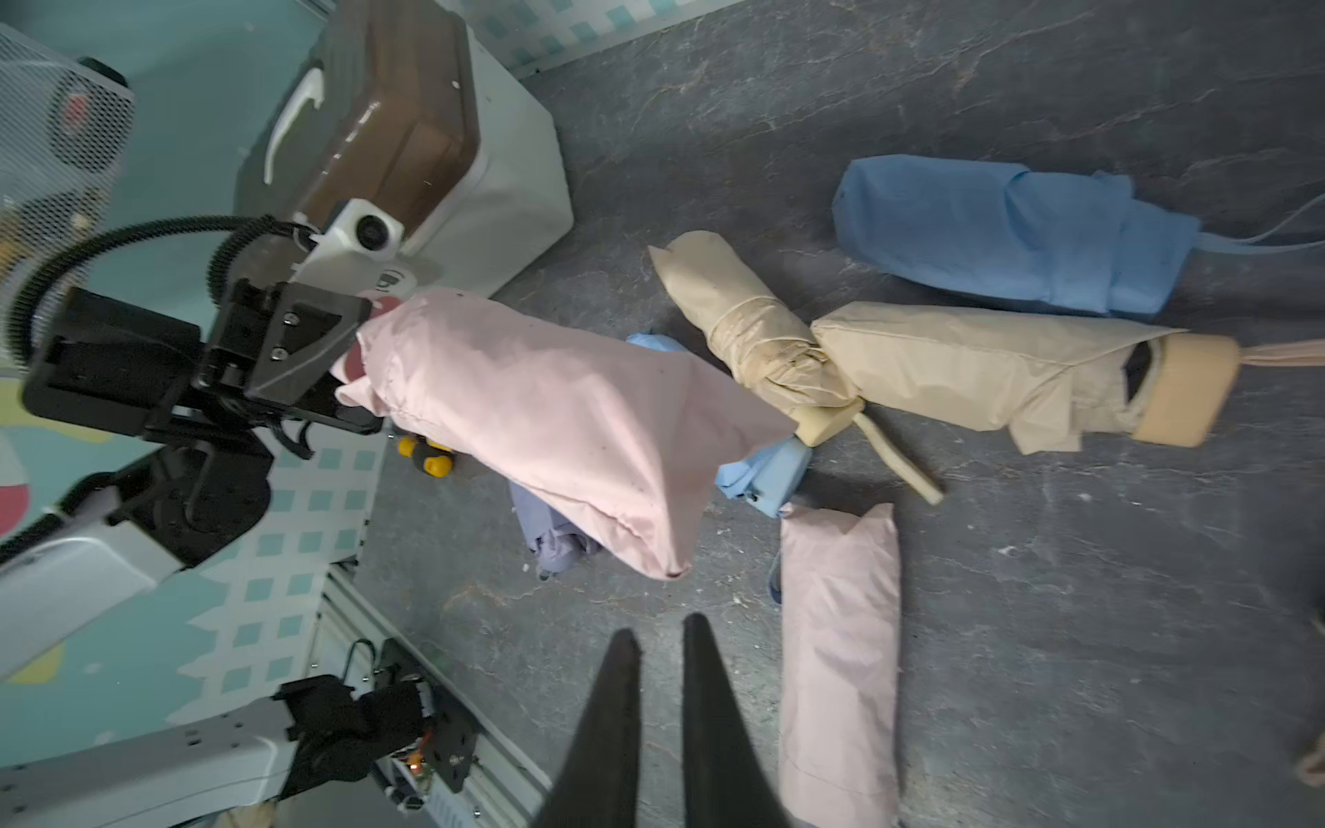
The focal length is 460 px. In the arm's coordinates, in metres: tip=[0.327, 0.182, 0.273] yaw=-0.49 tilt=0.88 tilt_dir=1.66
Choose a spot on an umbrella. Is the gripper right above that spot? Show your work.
Umbrella: pixel (770, 352)
Going straight down, the gripper lands at: (859, 573)
Offset right in the image ≈ -0.042 m
Offset up in the image ≈ 0.133 m
Image right, in the arm's axes = (cos(yaw), sin(yaw)) = (cos(-0.49), sin(-0.49)) = (0.882, -0.471)
Image up, in the arm's axes = (-sin(yaw), cos(yaw)) = (0.471, 0.882)
Move = offset right × image right + offset up × image up = -0.042 × (0.882, -0.471) + 0.133 × (0.471, 0.882) = (0.026, 0.137) m
New position = tip + move = (0.327, 0.182) + (0.026, 0.137) = (0.353, 0.319) m
Length of the move = √(0.026² + 0.137²) = 0.139 m
Lined up (within 0.02 m)? 0.139 ≥ 0.02, so no
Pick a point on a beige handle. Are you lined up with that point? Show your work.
Beige handle: pixel (890, 455)
Going straight down, the gripper lands at: (859, 573)
Offset right in the image ≈ 0.021 m
Offset up in the image ≈ 0.068 m
Image right, in the arm's axes = (cos(yaw), sin(yaw)) = (cos(-0.49), sin(-0.49)) = (0.882, -0.471)
Image up, in the arm's axes = (-sin(yaw), cos(yaw)) = (0.471, 0.882)
Move = offset right × image right + offset up × image up = 0.021 × (0.882, -0.471) + 0.068 × (0.471, 0.882) = (0.051, 0.050) m
New position = tip + move = (0.327, 0.182) + (0.051, 0.050) = (0.378, 0.232) m
Length of the move = √(0.051² + 0.050²) = 0.071 m
Lined up (within 0.02 m)? 0.071 ≥ 0.02, so no
